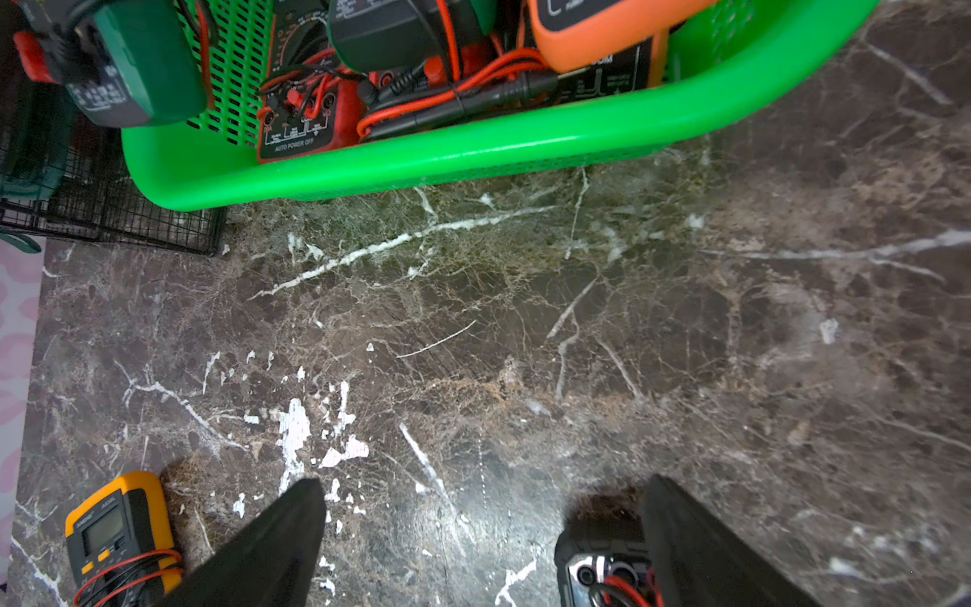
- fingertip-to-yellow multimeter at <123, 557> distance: 389 millimetres
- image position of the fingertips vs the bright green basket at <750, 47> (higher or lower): Lower
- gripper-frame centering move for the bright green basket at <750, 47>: Right 80 millimetres, then up 107 millimetres
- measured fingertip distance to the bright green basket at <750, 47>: 146 millimetres
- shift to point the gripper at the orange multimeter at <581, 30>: Right 35 millimetres, then up 115 millimetres
